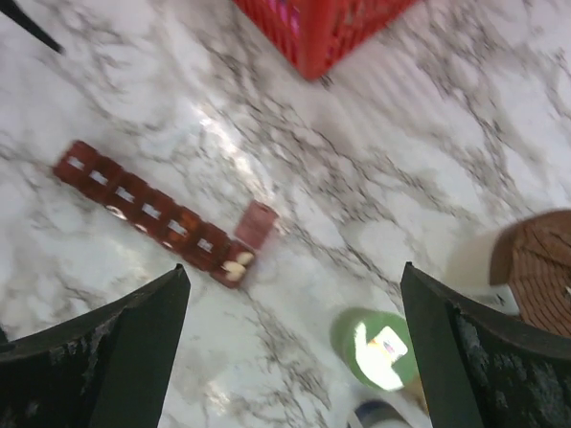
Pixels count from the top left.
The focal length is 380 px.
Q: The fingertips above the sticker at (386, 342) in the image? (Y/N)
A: Y.
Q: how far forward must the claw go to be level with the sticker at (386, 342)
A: 1.9 cm along the approach axis.
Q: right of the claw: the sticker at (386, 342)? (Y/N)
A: Y
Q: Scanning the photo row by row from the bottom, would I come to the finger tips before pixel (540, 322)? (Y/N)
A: N.
